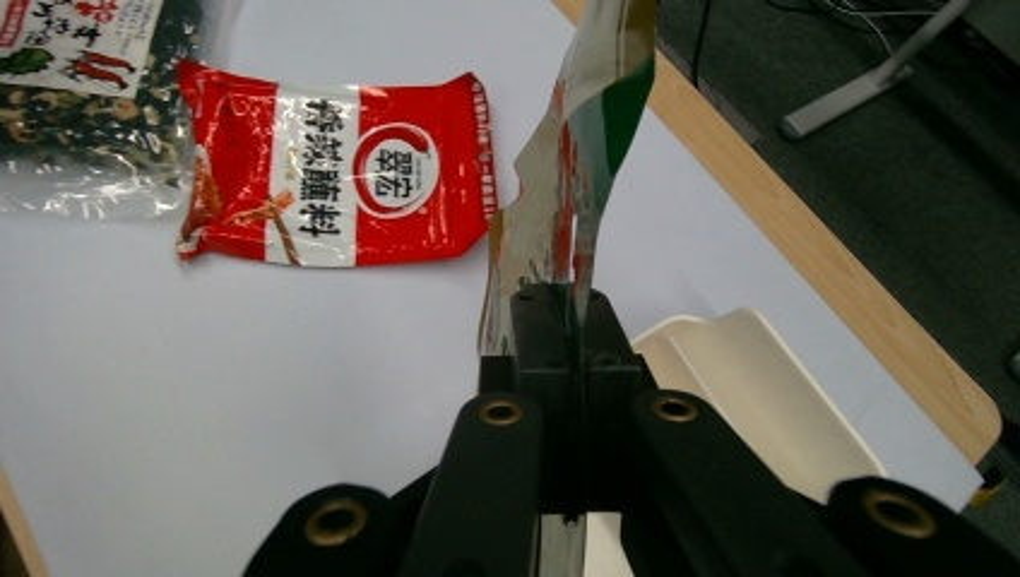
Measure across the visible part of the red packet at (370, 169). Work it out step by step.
Real span ≈ 19.7 cm
Opposite edges: (196, 161), (494, 176)
Span in pixels = √((494 - 196)² + (176 - 161)²) = 298 px
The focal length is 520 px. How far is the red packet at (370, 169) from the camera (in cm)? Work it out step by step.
Depth = focal length · real span / span in pixels = 520 · 19.7 / 298 = 34.4 cm
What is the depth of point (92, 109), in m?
0.347
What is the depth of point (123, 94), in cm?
35.5
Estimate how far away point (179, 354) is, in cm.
32.0
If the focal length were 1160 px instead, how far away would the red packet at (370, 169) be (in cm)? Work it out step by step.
Depth = focal length · real span / span in pixels = 1160 · 19.7 / 298 = 76.7 cm
